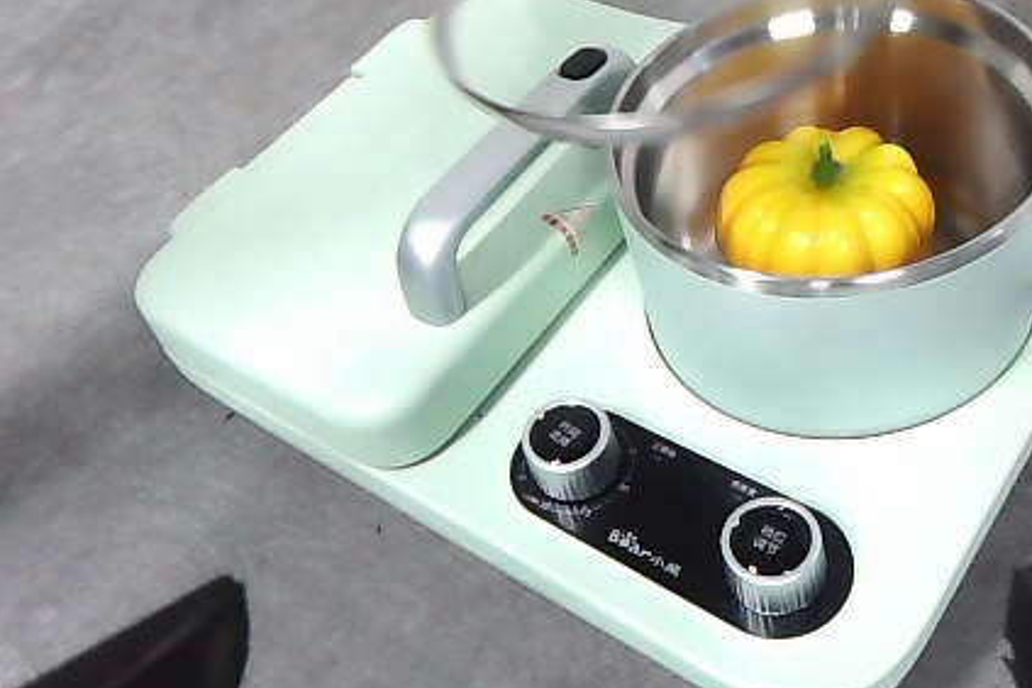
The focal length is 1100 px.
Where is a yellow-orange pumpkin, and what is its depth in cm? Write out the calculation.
Position in the image: (825, 198)
Endpoints: (718, 201), (933, 201)
Apparent size = 933 - 718 = 215 px
Physical size ≈ 7.9 cm
Distance from the camera = focal length * physical size / apparent size = 1100 * 7.9 / 215 = 40.4 cm
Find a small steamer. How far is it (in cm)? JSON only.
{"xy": [874, 350], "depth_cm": 35.5}
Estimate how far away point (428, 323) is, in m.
0.419
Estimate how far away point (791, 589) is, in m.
0.349
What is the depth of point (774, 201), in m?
0.405
